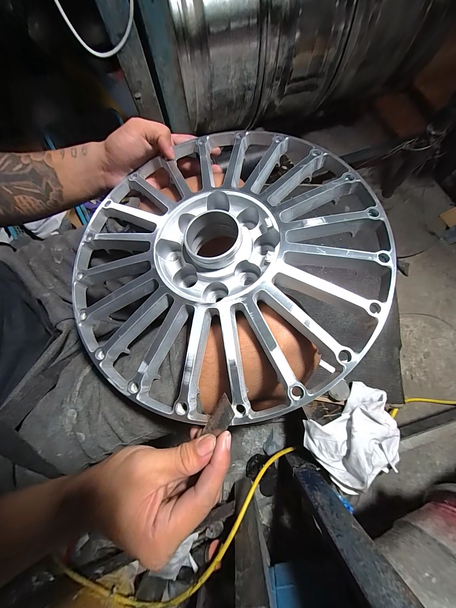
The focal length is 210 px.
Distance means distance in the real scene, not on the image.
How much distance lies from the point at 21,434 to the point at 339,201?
18.71 inches

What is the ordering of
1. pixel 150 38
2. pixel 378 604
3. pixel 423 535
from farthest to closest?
pixel 150 38
pixel 423 535
pixel 378 604

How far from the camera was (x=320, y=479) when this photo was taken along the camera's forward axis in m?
0.424

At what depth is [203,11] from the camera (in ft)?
1.621

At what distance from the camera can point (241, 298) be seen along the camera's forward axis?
0.208m

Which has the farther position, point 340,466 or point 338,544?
point 340,466

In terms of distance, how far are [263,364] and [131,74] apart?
0.550 metres

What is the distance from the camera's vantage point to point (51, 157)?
281mm

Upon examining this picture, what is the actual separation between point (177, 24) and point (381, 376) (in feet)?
3.082

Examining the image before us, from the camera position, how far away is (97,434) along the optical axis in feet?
0.815

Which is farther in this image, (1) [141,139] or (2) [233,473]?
(2) [233,473]

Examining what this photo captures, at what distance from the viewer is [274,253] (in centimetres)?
21.8

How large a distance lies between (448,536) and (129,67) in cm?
89.3

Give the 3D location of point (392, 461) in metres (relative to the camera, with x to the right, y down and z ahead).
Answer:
(0.343, 0.329, 0.435)

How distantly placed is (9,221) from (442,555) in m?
0.765

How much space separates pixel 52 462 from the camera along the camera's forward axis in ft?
0.838

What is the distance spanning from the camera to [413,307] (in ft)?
2.368

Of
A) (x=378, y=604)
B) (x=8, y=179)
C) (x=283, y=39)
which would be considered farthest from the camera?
(x=283, y=39)

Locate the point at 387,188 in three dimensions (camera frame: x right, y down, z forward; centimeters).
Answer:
(56.9, -41.1, 74.2)

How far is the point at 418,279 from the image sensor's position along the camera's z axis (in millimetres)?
755

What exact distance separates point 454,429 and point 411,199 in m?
0.780

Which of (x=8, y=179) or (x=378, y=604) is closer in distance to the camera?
(x=378, y=604)

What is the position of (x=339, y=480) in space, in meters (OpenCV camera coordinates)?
(0.227, 0.359, 0.423)
